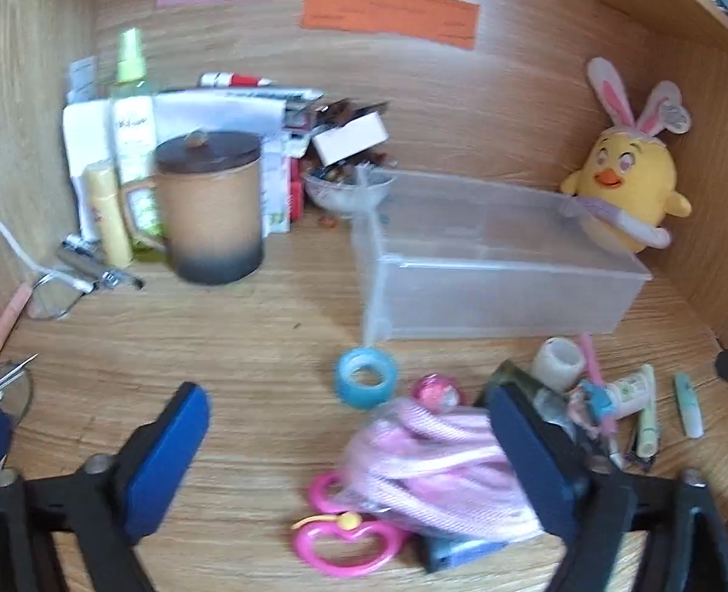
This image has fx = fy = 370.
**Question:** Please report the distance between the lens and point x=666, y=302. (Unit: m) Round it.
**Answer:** 0.37 m

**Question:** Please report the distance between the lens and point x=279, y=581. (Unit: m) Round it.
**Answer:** 0.14 m

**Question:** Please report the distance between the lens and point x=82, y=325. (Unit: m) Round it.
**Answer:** 0.24 m

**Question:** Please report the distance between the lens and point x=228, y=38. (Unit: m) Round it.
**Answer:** 0.33 m

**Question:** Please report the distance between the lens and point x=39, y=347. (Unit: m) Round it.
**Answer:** 0.21 m

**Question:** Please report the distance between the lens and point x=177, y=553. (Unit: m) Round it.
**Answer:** 0.14 m

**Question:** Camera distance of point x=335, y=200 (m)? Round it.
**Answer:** 0.38 m

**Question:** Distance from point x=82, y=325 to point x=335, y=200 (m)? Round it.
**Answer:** 0.28 m

